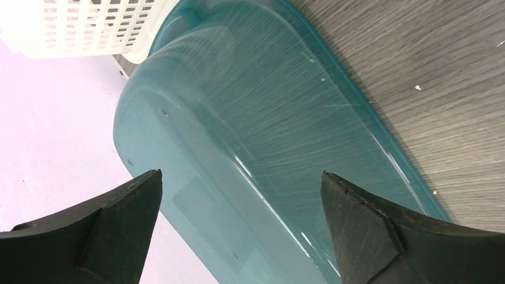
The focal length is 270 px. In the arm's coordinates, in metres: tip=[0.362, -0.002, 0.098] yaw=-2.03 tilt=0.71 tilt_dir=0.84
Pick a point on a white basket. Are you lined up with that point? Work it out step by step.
White basket: at (57, 23)
Going straight down, the gripper lands at: (313, 110)
Offset right in the image ≈ -0.176 m
Offset up in the image ≈ 0.048 m
Image right, in the arm's axes = (cos(yaw), sin(yaw)) = (cos(-2.03), sin(-2.03)) = (-0.443, -0.896)
Image up, in the arm's axes = (-sin(yaw), cos(yaw)) = (0.896, -0.443)
Move = offset right × image right + offset up × image up = -0.176 × (-0.443, -0.896) + 0.048 × (0.896, -0.443) = (0.121, 0.136) m
Goal = tip + move = (0.362, -0.002) + (0.121, 0.136) = (0.483, 0.134) m
Length of the move = √(0.121² + 0.136²) = 0.182 m
Lined up (within 0.02 m)? 0.182 ≥ 0.02, so no
